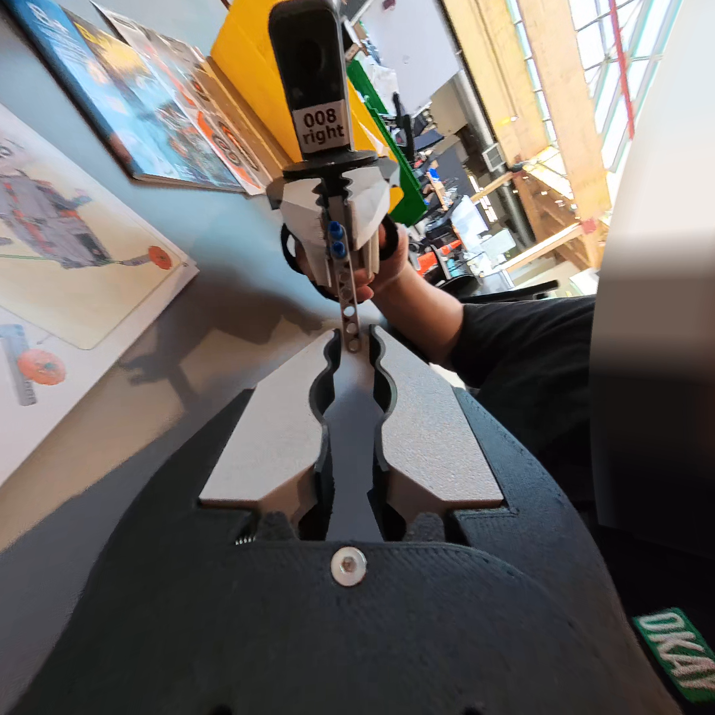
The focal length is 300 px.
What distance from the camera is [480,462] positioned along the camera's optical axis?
72mm

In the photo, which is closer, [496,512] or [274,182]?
[496,512]

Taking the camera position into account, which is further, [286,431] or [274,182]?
[274,182]

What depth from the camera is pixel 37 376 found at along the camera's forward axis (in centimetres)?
11.0

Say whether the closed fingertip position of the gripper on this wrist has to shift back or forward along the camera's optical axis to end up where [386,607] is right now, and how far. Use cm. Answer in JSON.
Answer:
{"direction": "back", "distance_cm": 10.7}

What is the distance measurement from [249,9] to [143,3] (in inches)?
4.01

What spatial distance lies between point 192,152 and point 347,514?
1.026 ft

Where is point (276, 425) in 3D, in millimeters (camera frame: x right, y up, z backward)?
(-22, -19, -82)

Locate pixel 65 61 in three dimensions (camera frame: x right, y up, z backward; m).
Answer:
(-0.176, 0.178, -0.181)

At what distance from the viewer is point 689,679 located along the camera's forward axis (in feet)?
0.499

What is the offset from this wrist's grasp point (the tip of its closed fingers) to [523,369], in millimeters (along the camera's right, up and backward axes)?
(187, -28, -184)

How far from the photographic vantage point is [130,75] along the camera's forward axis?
226 mm

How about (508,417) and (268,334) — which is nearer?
(268,334)

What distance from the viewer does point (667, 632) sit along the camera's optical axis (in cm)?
16.4

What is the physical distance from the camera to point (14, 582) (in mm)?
91

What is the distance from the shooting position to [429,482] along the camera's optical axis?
0.221 ft

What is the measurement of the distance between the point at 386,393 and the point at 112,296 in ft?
0.476

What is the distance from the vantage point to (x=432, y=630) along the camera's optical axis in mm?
43

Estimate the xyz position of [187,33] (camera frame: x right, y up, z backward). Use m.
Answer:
(-0.192, 0.365, -0.338)

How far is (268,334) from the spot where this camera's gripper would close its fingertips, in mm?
105

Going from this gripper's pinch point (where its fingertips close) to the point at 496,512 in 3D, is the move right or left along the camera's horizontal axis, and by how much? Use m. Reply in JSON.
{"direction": "right", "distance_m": 0.029}

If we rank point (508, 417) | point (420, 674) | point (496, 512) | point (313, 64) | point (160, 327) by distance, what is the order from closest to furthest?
point (420, 674) → point (496, 512) → point (160, 327) → point (313, 64) → point (508, 417)

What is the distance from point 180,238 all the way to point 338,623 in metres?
0.230

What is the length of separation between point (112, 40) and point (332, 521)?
0.390 metres

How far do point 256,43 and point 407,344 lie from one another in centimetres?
40.0

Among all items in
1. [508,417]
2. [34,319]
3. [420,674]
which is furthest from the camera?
[508,417]

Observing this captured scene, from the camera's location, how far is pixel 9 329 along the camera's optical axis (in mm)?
110
